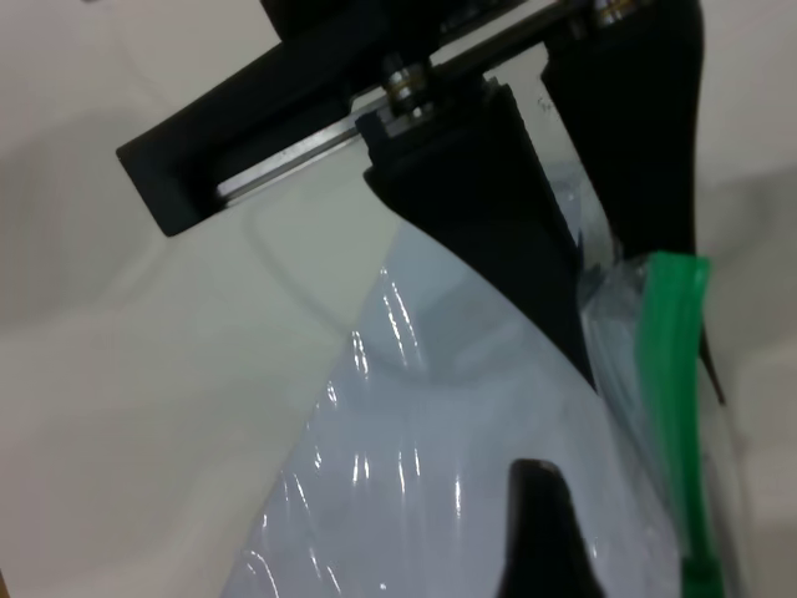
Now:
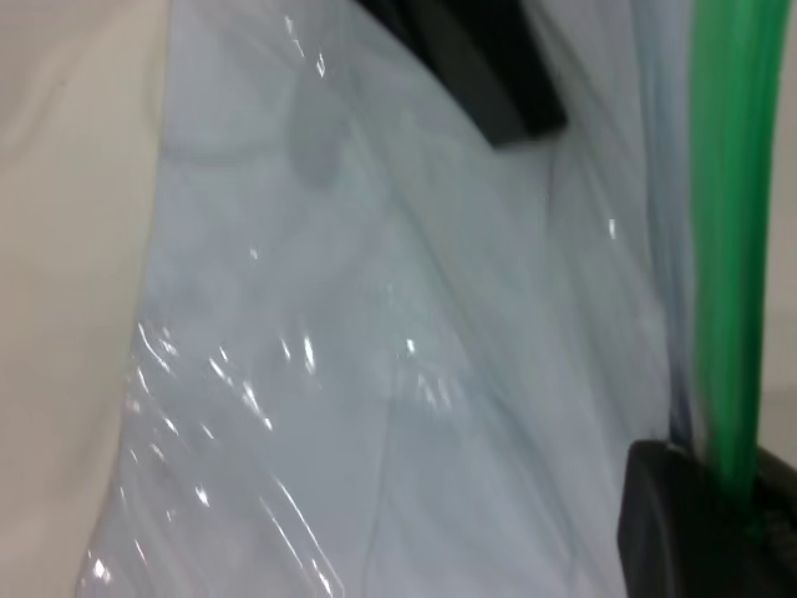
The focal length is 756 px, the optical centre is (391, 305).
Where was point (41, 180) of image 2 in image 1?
[173, 292]
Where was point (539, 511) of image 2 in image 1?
out of view
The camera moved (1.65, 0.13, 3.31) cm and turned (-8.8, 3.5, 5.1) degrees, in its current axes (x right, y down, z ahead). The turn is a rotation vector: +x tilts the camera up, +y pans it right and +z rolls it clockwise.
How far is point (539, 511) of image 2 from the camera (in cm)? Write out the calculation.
Same point in image 1: out of view, so can't triangulate
Estimated depth ≈ 23.3 cm
